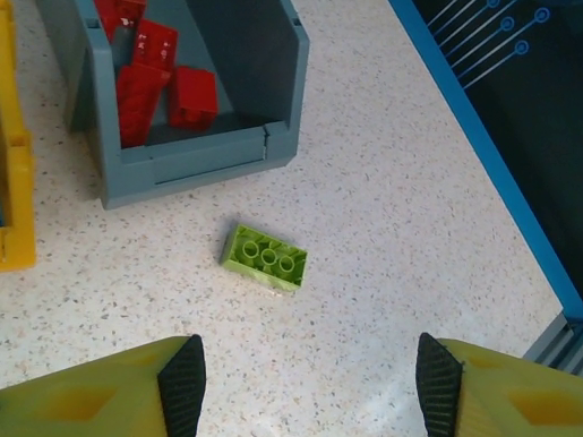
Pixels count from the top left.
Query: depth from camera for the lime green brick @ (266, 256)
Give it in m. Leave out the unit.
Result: 0.358
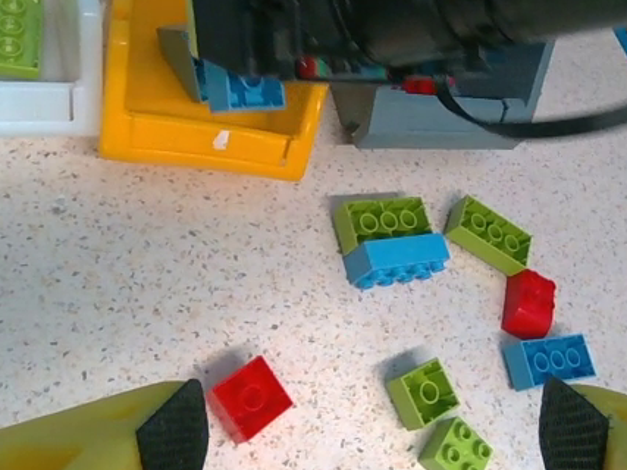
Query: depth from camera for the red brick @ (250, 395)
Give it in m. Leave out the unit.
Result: 0.304
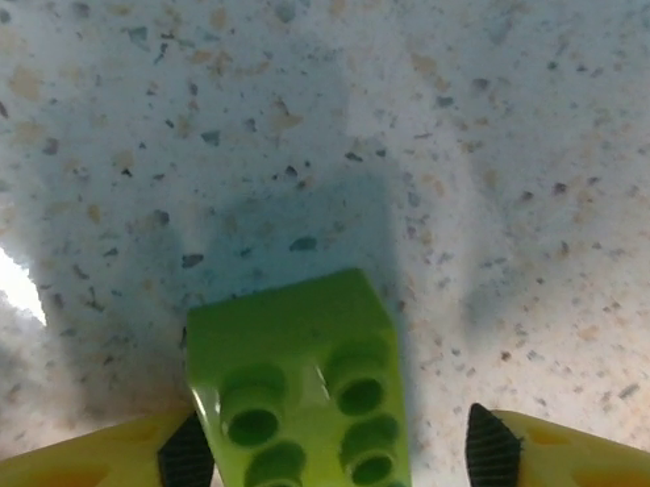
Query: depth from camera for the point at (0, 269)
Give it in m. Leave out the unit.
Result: 0.078
